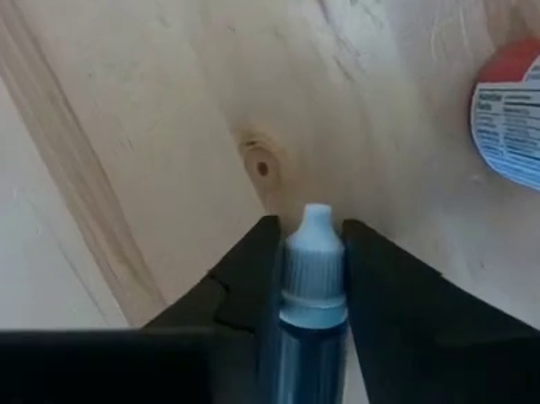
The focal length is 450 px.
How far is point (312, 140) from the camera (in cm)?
10.4
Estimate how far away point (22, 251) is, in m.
0.11
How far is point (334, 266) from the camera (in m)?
0.09
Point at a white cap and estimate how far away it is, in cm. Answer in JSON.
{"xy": [313, 292], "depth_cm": 9.2}
